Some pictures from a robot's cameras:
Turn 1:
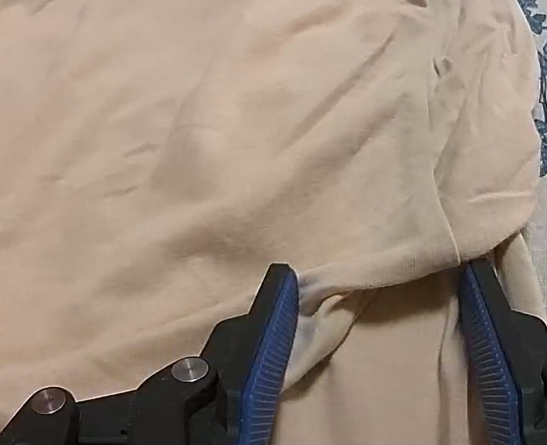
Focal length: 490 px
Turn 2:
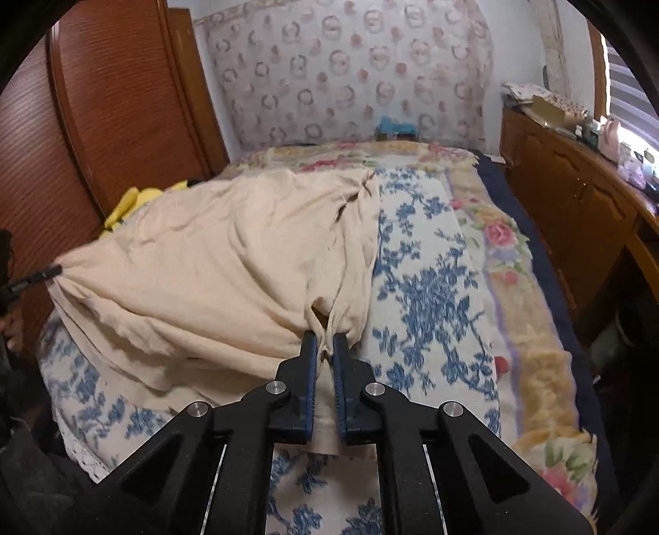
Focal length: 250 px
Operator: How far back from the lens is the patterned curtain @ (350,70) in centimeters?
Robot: 147.8 cm.
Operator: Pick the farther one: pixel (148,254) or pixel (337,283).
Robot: Pixel (148,254).
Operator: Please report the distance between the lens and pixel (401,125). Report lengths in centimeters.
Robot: 164.9 cm.
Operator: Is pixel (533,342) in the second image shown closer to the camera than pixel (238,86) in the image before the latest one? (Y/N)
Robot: N.
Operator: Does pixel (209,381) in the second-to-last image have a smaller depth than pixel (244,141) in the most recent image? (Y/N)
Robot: Y.
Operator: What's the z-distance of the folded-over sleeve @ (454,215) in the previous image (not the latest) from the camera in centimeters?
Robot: 11.9 cm.
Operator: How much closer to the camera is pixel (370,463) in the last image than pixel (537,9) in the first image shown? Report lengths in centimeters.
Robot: 7.0 cm.
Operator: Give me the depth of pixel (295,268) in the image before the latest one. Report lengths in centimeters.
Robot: 12.5 cm.
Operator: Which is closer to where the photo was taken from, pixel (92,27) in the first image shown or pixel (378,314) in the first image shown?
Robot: Pixel (378,314) in the first image shown.
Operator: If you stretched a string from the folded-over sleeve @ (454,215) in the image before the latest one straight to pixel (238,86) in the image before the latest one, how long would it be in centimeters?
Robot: 8.3 cm.
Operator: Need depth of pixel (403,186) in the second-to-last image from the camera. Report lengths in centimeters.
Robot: 13.0 cm.
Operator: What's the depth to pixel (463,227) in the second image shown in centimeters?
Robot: 66.5 cm.
